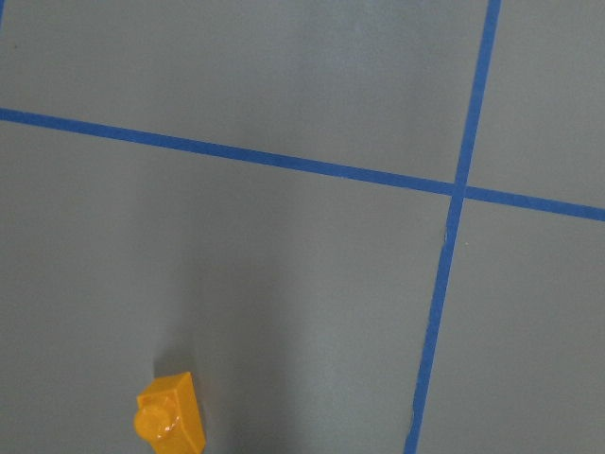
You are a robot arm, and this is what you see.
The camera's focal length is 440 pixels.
1. Depth reading at pixel (169, 146)?
A: 8 cm
B: 17 cm
C: 4 cm
D: 36 cm
D: 36 cm
2. Work out how far pixel (345, 93) is from the camera's viewpoint.
A: 53 cm
B: 35 cm
C: 79 cm
D: 118 cm
B: 35 cm
3. how far away is pixel (410, 365) from the camera in this shot
A: 21 cm
B: 36 cm
B: 36 cm
4. camera to pixel (448, 24) distance pls
A: 35 cm
B: 60 cm
A: 35 cm
5. Can you tell how far pixel (411, 339) is from the camera?
A: 36 cm
B: 169 cm
C: 77 cm
D: 367 cm
A: 36 cm
6. Pixel (128, 73) is how far from the camera?
A: 36 cm
B: 22 cm
A: 36 cm
7. Could you work out the distance between pixel (169, 146) and pixel (128, 73)?
A: 13 cm
B: 7 cm
C: 23 cm
D: 4 cm
B: 7 cm
8. Tell me the distance between the camera and pixel (36, 51).
A: 50 cm
B: 36 cm
B: 36 cm
